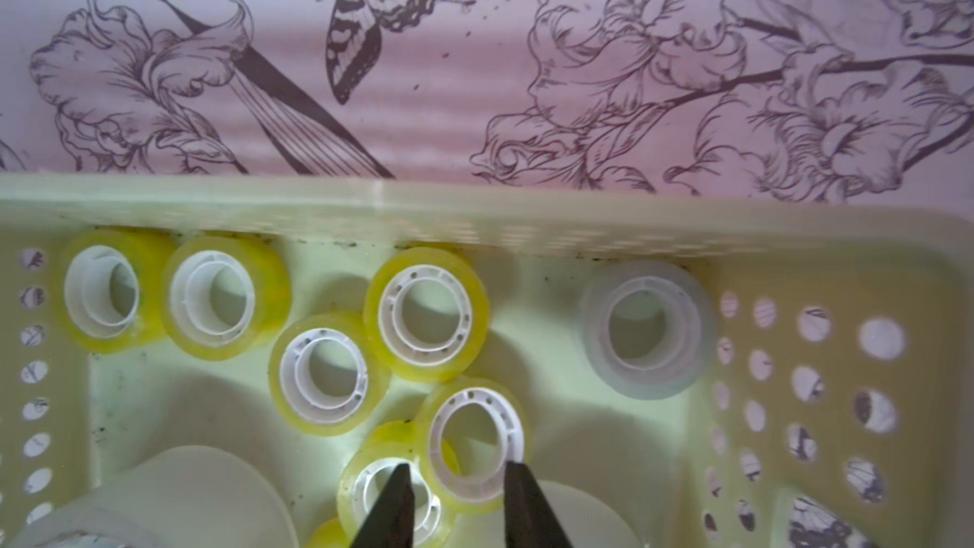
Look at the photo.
[request] Is the yellow roll at pixel x=104, y=254 further left than the gripper is? Yes or no?
[reply] Yes.
[request] The wide tape roll at pixel x=242, y=259: lateral and vertical shift needed to align the TCP? No need to be exact. Tell me briefly.
[reply] It needs 9 centimeters to the left and 3 centimeters up.
[request] In the image seen by the wrist camera, must the arm shift upward or downward to aim at the yellow roll at pixel x=104, y=254? Tell me briefly.
[reply] Shift up.
[request] how far is the yellow roll at pixel x=104, y=254 in front of gripper along the direction its pointing
No need to be exact. Tell me briefly.
[reply] The yellow roll at pixel x=104, y=254 is 8 centimeters ahead.
[request] Still short of the wide tape roll at pixel x=242, y=259 after the jaws advance 3.6 centimeters straight ahead? Yes or no?
[reply] Yes.
